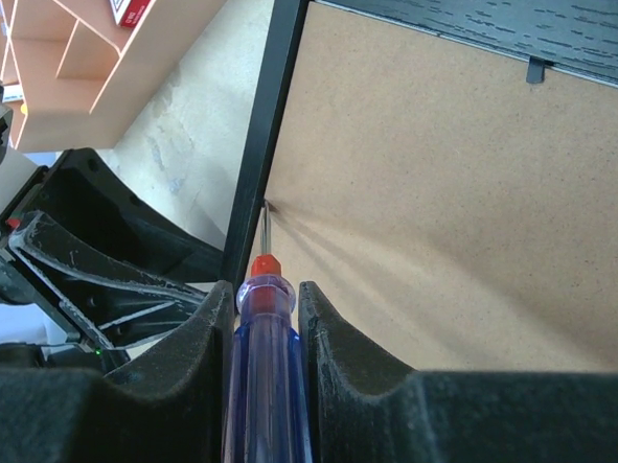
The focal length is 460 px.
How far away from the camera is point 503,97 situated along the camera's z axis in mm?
148

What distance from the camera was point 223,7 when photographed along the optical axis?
0.907ft

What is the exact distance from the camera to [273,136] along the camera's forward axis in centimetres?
22.7

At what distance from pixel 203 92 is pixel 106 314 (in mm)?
158

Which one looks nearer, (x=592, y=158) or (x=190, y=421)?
(x=190, y=421)

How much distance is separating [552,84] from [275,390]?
117 millimetres

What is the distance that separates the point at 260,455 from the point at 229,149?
22.9 centimetres

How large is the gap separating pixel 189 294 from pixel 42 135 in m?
0.225

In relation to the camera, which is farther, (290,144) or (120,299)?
(120,299)

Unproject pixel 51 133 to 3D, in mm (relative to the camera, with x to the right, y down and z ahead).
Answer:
(-218, -83, 369)

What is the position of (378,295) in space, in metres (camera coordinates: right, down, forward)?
(0.029, 0.027, 0.194)

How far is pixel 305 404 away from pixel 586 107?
112 millimetres

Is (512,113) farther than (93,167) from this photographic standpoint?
No

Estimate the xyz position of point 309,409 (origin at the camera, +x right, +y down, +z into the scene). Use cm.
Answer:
(0.0, 4.0, 10.2)

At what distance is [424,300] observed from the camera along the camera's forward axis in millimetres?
179

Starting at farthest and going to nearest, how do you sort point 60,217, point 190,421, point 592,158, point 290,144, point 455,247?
point 60,217, point 290,144, point 455,247, point 592,158, point 190,421

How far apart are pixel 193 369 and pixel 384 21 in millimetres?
151

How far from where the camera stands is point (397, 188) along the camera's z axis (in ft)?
0.596

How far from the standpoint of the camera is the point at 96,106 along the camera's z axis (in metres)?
0.348

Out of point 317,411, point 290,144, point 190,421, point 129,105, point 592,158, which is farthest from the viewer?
point 129,105

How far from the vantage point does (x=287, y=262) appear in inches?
9.22

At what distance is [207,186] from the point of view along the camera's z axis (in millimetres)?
320

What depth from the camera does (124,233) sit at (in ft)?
0.882
